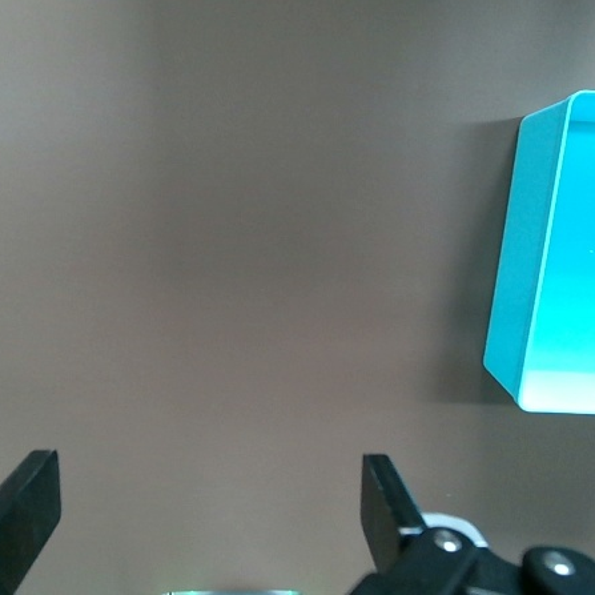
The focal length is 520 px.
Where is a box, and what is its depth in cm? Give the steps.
Pixel: (513, 261)
Edge pixels: (577, 93), (577, 413)
Apparent size = 413 - 93 = 320 px
Real size ≈ 33.2 cm
Distance from the camera = focal length · real size / apparent size = 520 · 33.2 / 320 = 54.0 cm
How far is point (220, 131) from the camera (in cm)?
57.1
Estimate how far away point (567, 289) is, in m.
0.62
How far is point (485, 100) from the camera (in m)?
0.57
